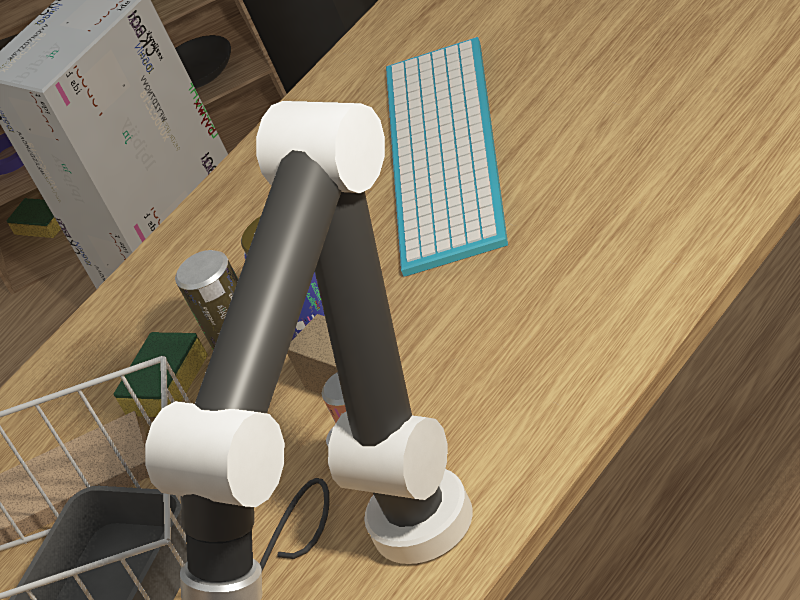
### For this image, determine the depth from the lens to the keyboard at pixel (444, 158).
2.66 metres

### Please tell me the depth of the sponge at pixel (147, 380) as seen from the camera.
2.50 metres

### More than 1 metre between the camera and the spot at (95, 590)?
yes

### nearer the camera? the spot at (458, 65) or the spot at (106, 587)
the spot at (106, 587)

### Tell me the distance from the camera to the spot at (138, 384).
2.50 metres

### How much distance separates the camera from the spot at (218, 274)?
2.46 metres

